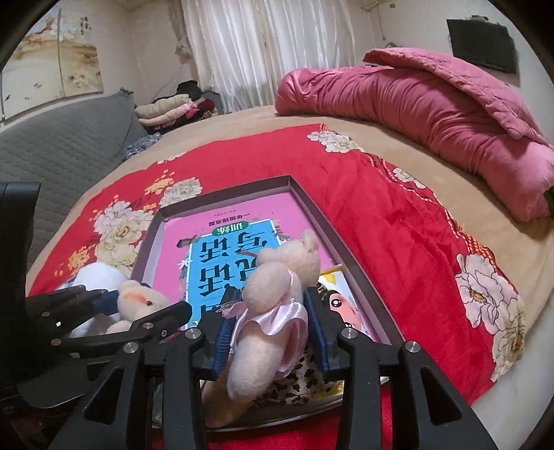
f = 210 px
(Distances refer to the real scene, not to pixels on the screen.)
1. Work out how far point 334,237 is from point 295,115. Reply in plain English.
Looks like 99.2 cm.
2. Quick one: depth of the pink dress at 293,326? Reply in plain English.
9.1 cm.
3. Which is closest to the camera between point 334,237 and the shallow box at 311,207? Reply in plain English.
Going with point 334,237.
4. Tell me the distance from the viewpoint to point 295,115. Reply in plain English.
Somewhere near 97.6 cm.
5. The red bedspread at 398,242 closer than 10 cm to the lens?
no
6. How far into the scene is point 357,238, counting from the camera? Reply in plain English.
It's roughly 22.6 cm from the lens.
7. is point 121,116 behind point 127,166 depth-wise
yes
